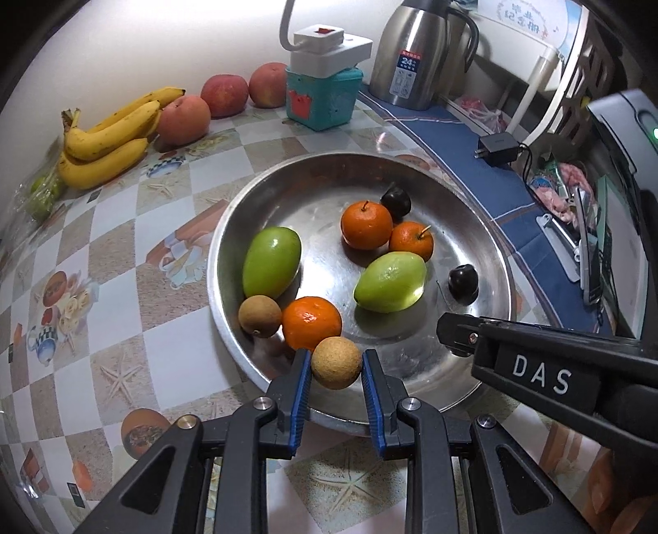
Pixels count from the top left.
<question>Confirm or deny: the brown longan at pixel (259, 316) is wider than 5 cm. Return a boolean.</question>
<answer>False</answer>
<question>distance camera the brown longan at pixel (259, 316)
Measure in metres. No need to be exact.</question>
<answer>0.14 m.</answer>
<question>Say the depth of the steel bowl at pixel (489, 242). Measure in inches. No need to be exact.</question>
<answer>8 in.</answer>
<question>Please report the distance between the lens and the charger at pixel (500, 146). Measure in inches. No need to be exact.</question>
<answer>11 in.</answer>
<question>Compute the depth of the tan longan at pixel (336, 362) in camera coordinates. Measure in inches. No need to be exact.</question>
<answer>4 in.</answer>
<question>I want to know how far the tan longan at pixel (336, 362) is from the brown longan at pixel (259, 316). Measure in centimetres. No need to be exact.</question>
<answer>5 cm.</answer>
